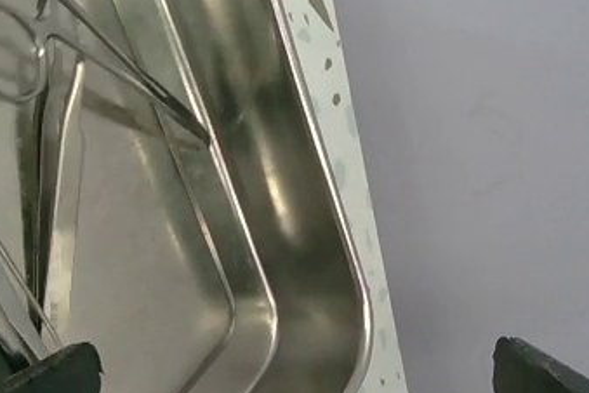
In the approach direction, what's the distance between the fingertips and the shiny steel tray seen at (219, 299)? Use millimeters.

About 82 millimeters

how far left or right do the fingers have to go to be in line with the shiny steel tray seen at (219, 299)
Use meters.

Left by 0.036 meters

